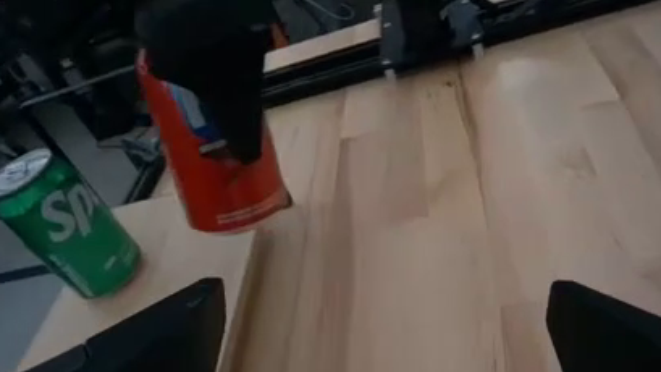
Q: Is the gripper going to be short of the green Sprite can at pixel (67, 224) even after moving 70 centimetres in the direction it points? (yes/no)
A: no
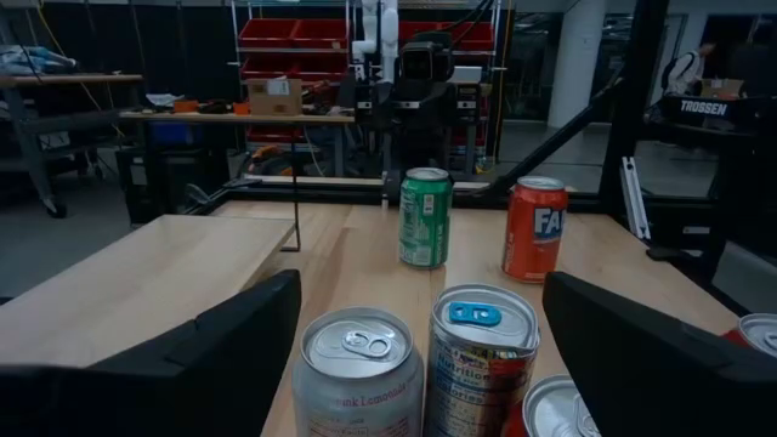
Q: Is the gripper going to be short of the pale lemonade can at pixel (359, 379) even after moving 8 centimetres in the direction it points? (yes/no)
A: no
